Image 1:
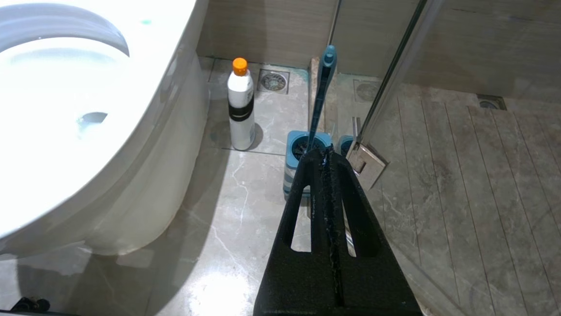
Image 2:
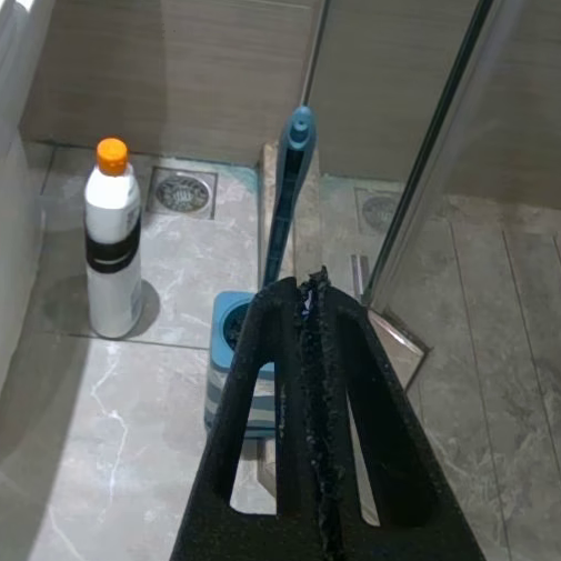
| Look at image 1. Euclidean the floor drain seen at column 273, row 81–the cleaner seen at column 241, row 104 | 13 in. |
